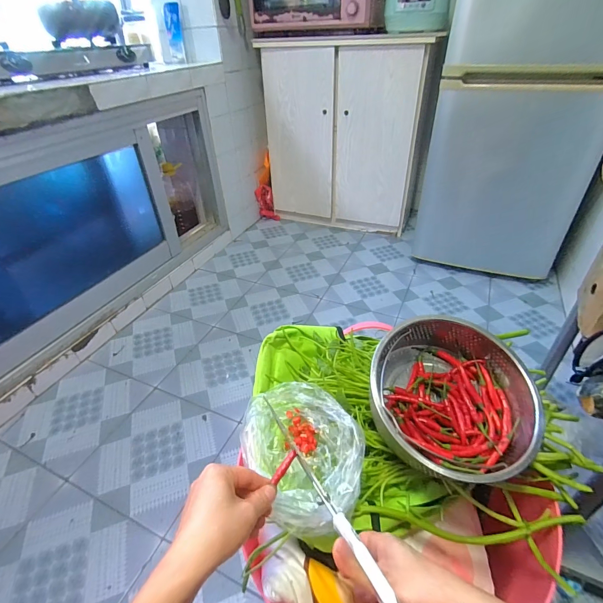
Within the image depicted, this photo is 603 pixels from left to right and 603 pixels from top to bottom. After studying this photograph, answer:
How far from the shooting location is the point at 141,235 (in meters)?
1.241

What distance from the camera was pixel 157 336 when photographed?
1181 mm

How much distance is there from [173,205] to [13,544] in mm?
1278

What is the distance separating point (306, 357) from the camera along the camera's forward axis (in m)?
0.569

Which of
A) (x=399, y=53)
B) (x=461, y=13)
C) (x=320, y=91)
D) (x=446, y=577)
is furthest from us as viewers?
(x=320, y=91)

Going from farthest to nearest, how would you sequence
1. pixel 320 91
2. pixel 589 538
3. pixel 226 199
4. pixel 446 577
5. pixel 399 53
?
1. pixel 226 199
2. pixel 320 91
3. pixel 399 53
4. pixel 589 538
5. pixel 446 577

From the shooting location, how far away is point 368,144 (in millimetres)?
1491

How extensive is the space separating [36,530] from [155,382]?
1.321 ft

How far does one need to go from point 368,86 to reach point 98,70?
0.960m

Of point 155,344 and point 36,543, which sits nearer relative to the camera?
point 36,543

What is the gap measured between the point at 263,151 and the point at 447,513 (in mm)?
1638

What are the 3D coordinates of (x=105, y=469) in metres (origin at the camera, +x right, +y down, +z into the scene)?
(-0.465, 0.399, 0.826)

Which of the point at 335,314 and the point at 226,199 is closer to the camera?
the point at 335,314

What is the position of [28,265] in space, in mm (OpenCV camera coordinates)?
(-738, -99, 942)

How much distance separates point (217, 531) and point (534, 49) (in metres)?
1.407

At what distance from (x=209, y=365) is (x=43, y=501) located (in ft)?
1.594

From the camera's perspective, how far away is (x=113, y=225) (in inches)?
45.31

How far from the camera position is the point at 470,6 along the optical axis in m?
1.011

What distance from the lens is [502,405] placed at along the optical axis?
0.475 meters

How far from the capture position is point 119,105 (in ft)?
3.430

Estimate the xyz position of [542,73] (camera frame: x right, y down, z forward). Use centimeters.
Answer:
(72.4, -68.4, 104.6)

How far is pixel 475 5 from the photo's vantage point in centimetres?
100.4

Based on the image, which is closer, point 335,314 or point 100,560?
point 100,560
